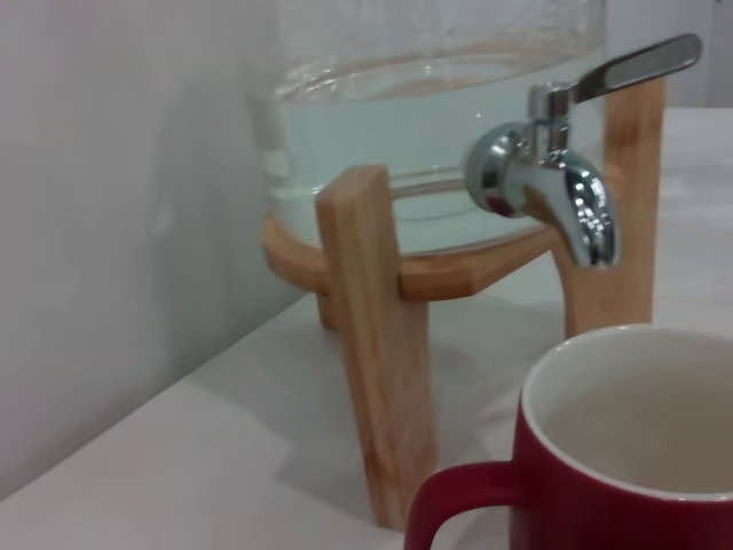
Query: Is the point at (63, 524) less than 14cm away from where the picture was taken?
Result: no
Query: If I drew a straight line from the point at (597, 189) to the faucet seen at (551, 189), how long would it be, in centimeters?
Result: They're about 1.3cm apart.
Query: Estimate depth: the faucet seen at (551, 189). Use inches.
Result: 8.5in.
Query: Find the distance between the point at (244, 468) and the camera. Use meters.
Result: 0.325m.
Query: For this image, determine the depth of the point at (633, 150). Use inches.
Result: 12.6in or so.
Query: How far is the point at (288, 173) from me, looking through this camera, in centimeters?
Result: About 27.8cm.
